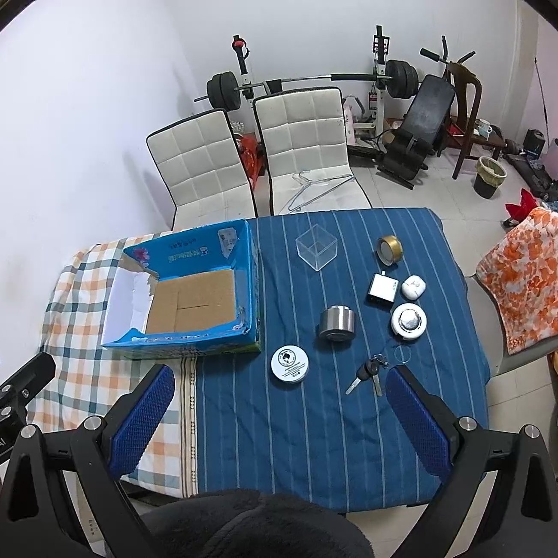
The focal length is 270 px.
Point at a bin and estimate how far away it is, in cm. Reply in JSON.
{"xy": [489, 176], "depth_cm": 128.1}
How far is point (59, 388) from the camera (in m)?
0.517
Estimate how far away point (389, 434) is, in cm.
39.0
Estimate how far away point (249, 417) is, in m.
0.449
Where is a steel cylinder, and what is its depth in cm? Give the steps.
Pixel: (337, 323)
Endpoints: (336, 305), (336, 342)
Size in pixels = 342 − 305 = 37 px
Real size ≈ 6.7 cm
Distance from the camera = focal length × real size / size in pixels = 270 × 6.7 / 37 = 48.9 cm
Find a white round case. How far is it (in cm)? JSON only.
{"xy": [409, 322], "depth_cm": 45.8}
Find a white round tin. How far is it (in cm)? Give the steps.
Pixel: (290, 364)
Endpoints: (270, 364), (308, 364)
Size in pixels = 308 − 270 = 38 px
Real size ≈ 6.8 cm
Distance from the camera = focal length × real size / size in pixels = 270 × 6.8 / 38 = 48.3 cm
